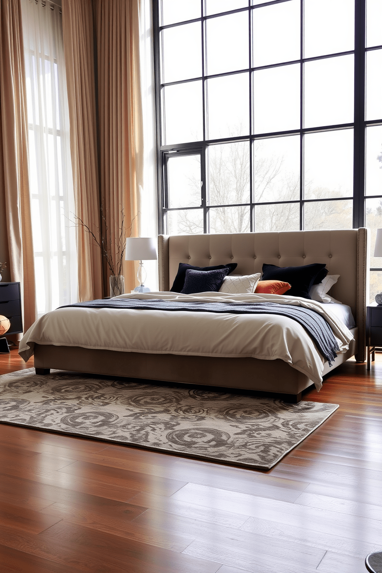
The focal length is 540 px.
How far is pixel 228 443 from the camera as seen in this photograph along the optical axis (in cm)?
254

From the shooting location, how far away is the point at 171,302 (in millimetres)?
4238

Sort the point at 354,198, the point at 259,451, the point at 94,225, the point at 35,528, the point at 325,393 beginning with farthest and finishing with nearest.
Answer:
the point at 94,225
the point at 354,198
the point at 325,393
the point at 259,451
the point at 35,528

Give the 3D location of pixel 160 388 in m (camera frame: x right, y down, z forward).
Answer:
(-0.21, 0.69, 3.62)

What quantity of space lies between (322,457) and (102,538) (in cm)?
109

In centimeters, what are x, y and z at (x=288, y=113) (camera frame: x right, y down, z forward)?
(101, -179, 556)

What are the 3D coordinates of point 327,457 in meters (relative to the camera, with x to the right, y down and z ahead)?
(0.61, 0.76, 2.38)

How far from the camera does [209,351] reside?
3.36 m

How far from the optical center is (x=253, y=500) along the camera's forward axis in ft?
6.47

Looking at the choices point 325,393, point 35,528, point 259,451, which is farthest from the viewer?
point 325,393

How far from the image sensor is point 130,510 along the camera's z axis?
192 cm

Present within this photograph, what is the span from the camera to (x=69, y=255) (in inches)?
243

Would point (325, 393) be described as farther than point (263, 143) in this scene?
No

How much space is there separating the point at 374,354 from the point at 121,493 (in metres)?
3.44

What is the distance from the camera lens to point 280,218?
18.5 ft

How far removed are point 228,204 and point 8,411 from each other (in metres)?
3.54

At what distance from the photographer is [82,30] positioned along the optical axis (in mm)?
6211

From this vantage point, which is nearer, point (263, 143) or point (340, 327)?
point (340, 327)

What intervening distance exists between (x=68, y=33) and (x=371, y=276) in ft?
13.9

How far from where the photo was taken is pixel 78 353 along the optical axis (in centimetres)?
392

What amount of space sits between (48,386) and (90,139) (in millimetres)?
3538

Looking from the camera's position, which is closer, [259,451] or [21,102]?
[259,451]

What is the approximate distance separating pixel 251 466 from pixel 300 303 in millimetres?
1789
